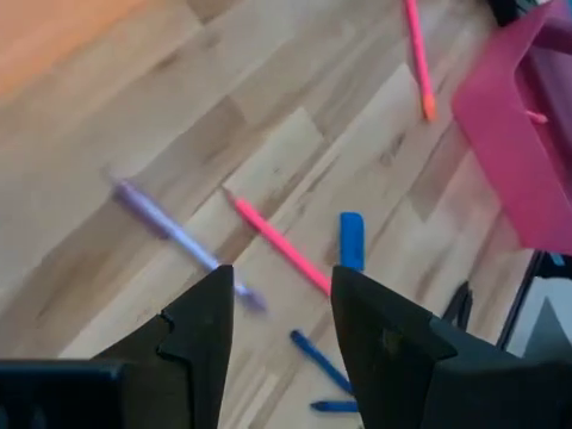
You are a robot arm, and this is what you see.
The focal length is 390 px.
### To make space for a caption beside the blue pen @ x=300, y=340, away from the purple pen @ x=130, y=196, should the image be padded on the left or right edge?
Right

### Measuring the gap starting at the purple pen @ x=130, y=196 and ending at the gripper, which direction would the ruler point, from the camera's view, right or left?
Right

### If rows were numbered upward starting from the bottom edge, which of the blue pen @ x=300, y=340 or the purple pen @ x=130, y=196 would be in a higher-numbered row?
The purple pen

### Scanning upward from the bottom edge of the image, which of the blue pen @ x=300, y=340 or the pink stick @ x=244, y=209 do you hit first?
The blue pen

